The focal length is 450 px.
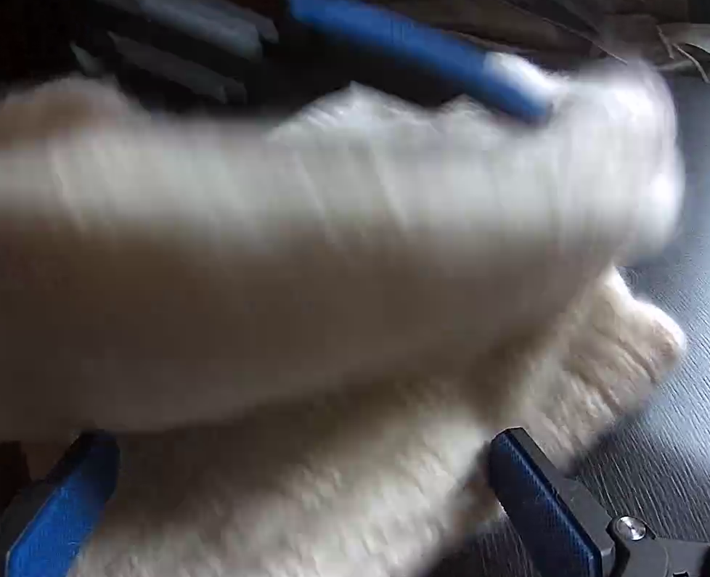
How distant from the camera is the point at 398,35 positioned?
0.10 m

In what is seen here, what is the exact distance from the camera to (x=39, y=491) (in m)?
0.07

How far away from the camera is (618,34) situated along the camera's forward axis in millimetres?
528

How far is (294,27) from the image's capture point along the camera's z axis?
9.7cm

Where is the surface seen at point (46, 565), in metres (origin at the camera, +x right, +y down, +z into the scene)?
(-0.060, 0.056, 0.061)

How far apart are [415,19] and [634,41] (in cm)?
41.4

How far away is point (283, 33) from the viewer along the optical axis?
0.322 ft

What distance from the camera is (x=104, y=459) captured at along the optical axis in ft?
0.31

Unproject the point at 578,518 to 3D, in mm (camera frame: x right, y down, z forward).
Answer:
(47, 46, 74)

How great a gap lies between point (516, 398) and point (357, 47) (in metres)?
0.11

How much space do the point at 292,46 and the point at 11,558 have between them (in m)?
0.13

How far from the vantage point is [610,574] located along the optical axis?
2.37 inches

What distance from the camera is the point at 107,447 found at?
0.10 m

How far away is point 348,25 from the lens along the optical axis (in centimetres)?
9.8

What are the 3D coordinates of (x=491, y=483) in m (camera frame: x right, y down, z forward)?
(0.039, 0.053, 0.111)
